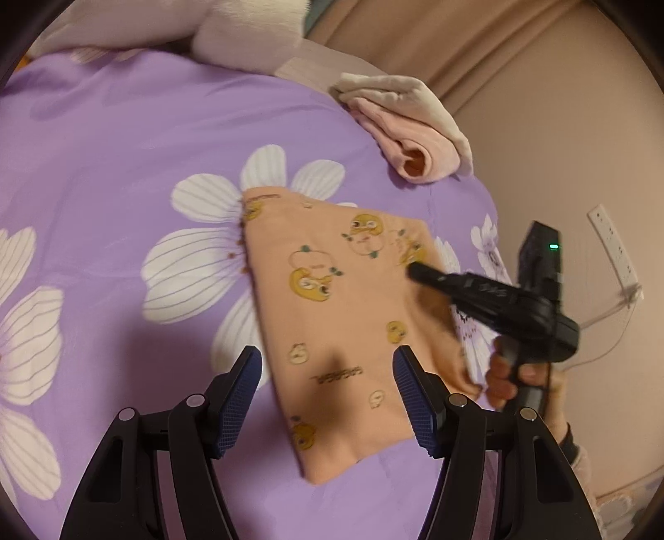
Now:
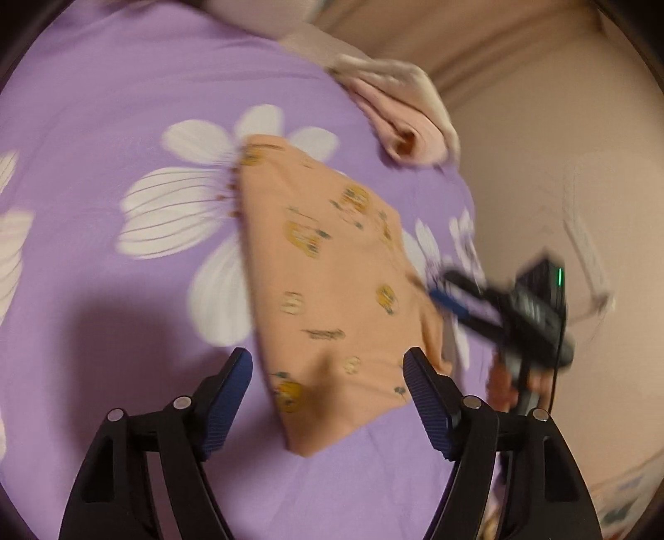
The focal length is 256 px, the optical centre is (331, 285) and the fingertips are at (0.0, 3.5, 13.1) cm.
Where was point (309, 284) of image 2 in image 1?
[317, 331]
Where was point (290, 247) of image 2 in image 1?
[295, 298]
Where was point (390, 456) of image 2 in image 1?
[403, 479]
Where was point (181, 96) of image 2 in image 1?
[185, 150]
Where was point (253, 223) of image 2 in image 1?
[259, 280]
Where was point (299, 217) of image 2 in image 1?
[304, 265]
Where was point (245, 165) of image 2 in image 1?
[248, 221]
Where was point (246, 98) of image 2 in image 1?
[249, 142]
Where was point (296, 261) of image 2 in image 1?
[302, 312]
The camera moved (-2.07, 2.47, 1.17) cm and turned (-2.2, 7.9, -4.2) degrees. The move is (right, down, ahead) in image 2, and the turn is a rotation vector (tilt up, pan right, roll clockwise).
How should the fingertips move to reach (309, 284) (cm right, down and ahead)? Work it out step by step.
Same point in image 1: (317, 331)
Lens distortion: small
With the camera's turn undone = (317, 331) rotated by (2.2, -7.9, 4.2) degrees = (278, 319)
Parallax in y = 319 - 284 = 35 px
Pixels from centre = 319 - 285 = 34 px
Depth = (focal length * move down - pixels from centre * move ahead) / parallax = (256 * 2.47 - 34 * 1.17) / 35 = (632.32 - 39.78) / 35 = 592.54 / 35 = 16.9 cm
Right of the camera = (x - centre x) * depth / focal length = (309 - 331) * 16.9 / 256 = -1.5 cm
Down from the camera = (y - centre y) * depth / focal length = (284 - 285) * 16.9 / 256 = -0.1 cm
From the fingertips = (right, down, depth) - fingertips = (-1.5, -0.1, 16.9) - (0.0, 3.5, 13.1) = (-1.5, -3.6, 3.8) cm
Between the fingers? no
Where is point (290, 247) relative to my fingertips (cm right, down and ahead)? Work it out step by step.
Same point in image 1: (295, 298)
Lens distortion: small
With the camera's turn undone = (295, 298) rotated by (2.2, -7.9, 4.2) degrees = (258, 284)
Parallax in y = 284 - 247 = 37 px
Pixels from centre = 284 - 285 = -1 px
Depth = (focal length * move down - pixels from centre * move ahead) / parallax = (256 * 2.47 - (-1) * 1.17) / 37 = (632.32 - (-1.17)) / 37 = 633.49 / 37 = 17.1 cm
Right of the camera = (x - centre x) * depth / focal length = (290 - 331) * 17.1 / 256 = -2.7 cm
Down from the camera = (y - centre y) * depth / focal length = (247 - 285) * 17.1 / 256 = -2.5 cm
From the fingertips = (right, down, depth) - fingertips = (-2.7, -2.5, 17.1) - (0.0, 3.5, 13.1) = (-2.7, -6.0, 4.0) cm
Between the fingers? no
